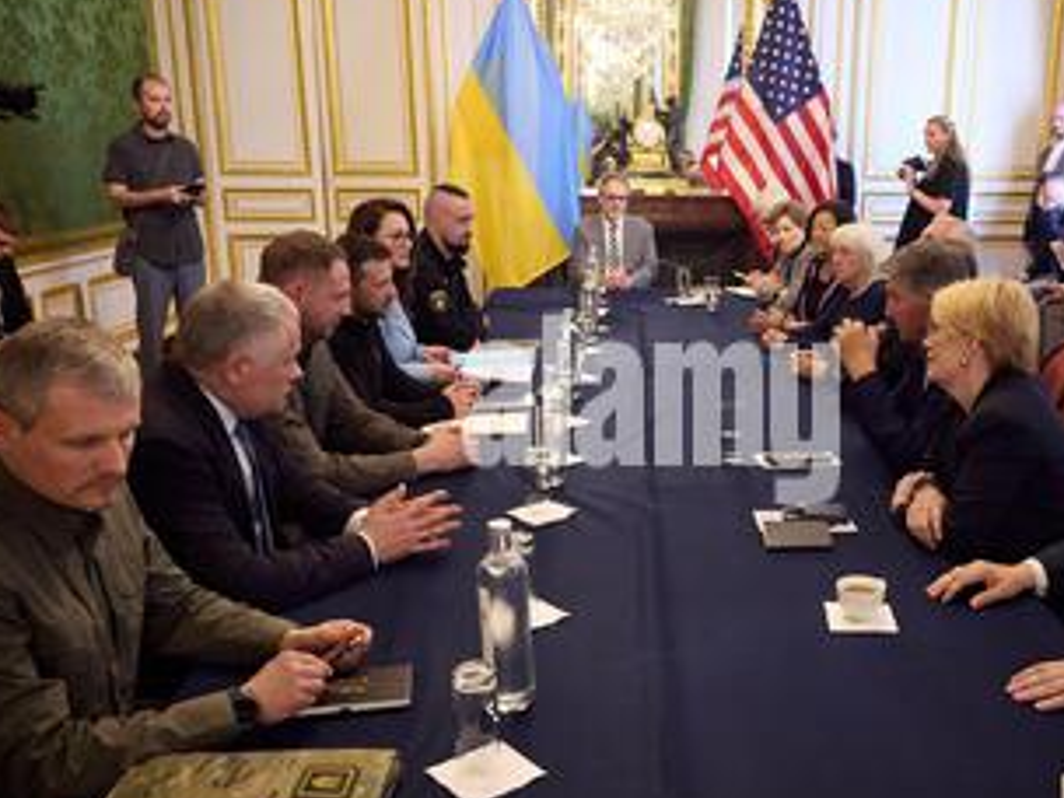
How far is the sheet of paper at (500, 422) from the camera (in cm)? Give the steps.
Edge pixels: (460, 424), (531, 422)
True size ≈ 19.5 cm
Size in pixels = √((531 − 460)² + (424 − 422)²) = 71 px
Focal length ≈ 1100 px
Distance from the camera = focal length × true size / size in pixels = 1100 × 19.5 / 71 = 302.1 cm
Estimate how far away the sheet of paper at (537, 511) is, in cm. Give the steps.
Edge pixels: (512, 520), (574, 506)
True size ≈ 13.5 cm
Size in pixels = √((574 − 512)² + (520 − 506)²) = 64 px
Distance from the camera = focal length × true size / size in pixels = 1100 × 13.5 / 64 = 232.0 cm
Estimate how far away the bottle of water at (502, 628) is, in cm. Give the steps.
Edge pixels: (500, 517), (509, 716)
True size ≈ 28.9 cm
Size in pixels = √((509 − 500)² + (716 − 517)²) = 199 px
Distance from the camera = focal length × true size / size in pixels = 1100 × 28.9 / 199 = 159.7 cm
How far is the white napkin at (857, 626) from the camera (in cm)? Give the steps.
Edge pixels: (824, 618), (896, 618)
True size ≈ 11.9 cm
Size in pixels = 896 − 824 = 72 px
Distance from the camera = focal length × true size / size in pixels = 1100 × 11.9 / 72 = 181.8 cm
